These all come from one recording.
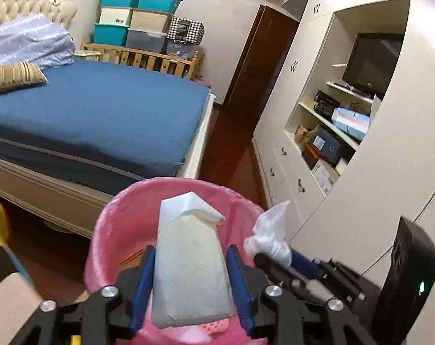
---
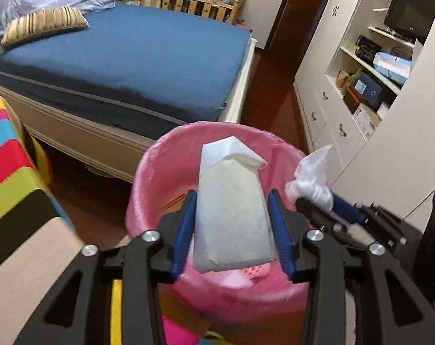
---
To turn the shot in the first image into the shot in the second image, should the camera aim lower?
Yes.
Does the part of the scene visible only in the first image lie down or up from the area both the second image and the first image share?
Up.
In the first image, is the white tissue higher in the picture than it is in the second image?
No.
